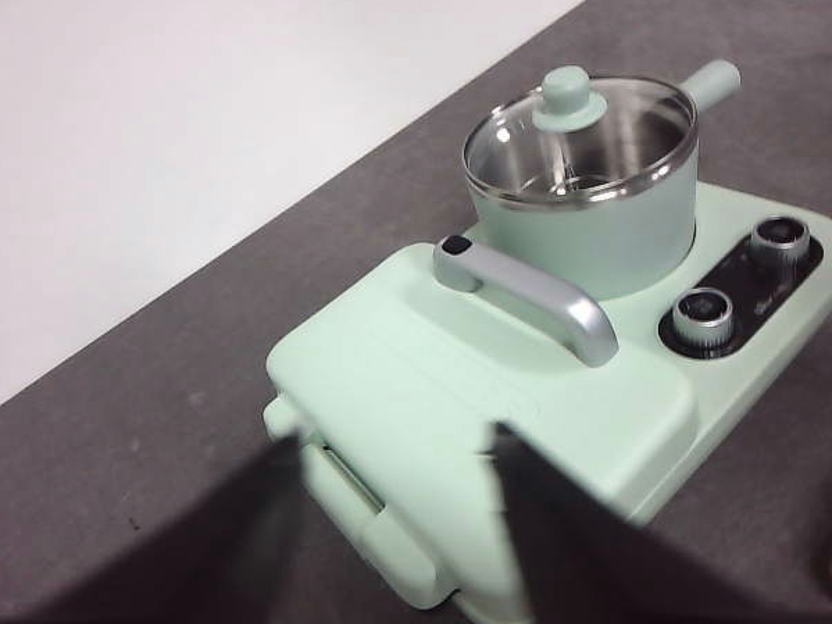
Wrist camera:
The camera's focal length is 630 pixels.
Prompt: gripper axis vs the lid at <584, 141>: inside 50 millimetres? Yes or no?
Response: no

Prompt: How far does the arm still need to advance before the fingertips are even with the lid at <584, 141>? No need to be exact. Write numbers in words.
Response: three hundred fifty-three millimetres

